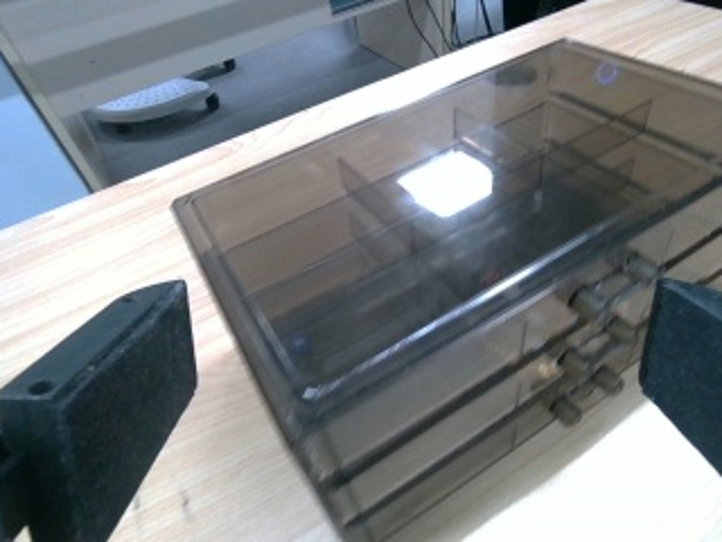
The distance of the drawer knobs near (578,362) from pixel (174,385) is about 15.4 centimeters.
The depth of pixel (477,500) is 20.4 centimeters.
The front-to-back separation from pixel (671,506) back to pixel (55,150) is 98.0 centimeters.
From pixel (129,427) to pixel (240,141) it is 40.0 centimeters.
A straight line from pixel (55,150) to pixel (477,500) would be 130.8 centimeters long.
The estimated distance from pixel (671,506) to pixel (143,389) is 21.0 centimeters.
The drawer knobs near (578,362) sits 18.7 centimeters from the camera.
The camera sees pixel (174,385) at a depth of 8.8 centimeters.
